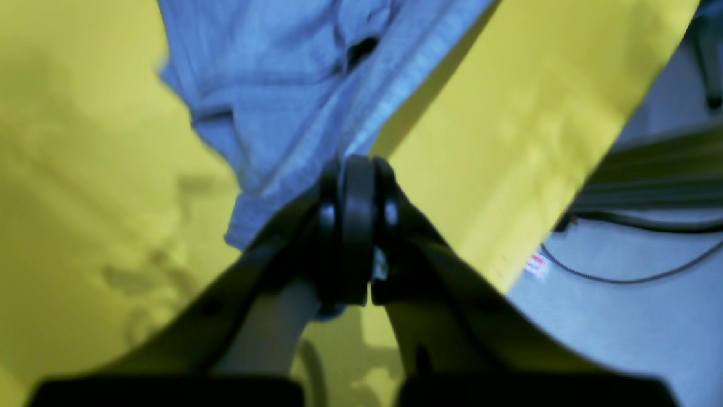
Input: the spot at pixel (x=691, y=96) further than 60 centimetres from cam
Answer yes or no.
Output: Yes.
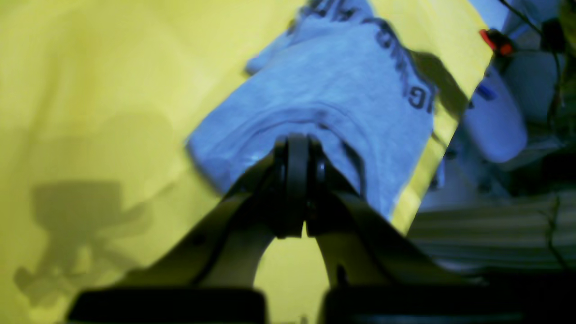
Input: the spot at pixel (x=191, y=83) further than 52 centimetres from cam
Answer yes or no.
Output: No.
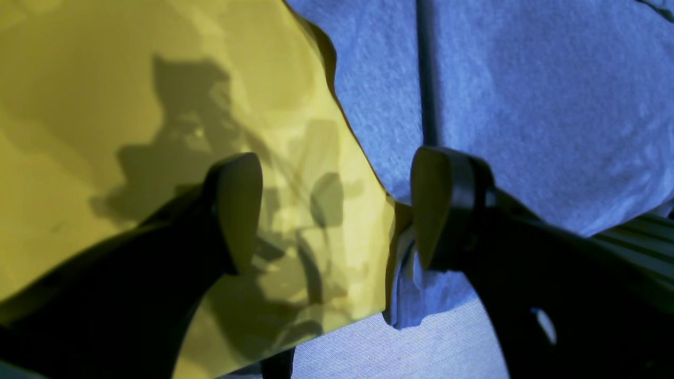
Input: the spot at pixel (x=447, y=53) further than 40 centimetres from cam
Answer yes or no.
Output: No.
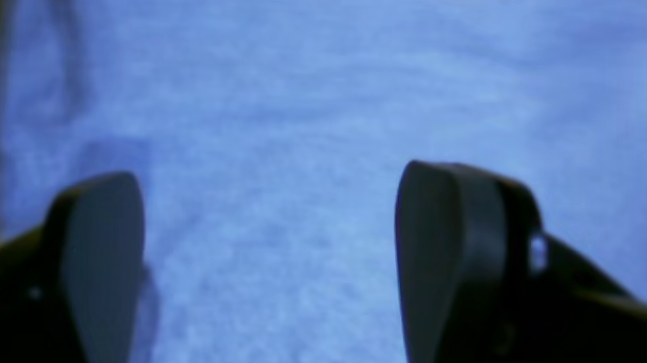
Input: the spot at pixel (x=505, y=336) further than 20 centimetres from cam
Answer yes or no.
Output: No.
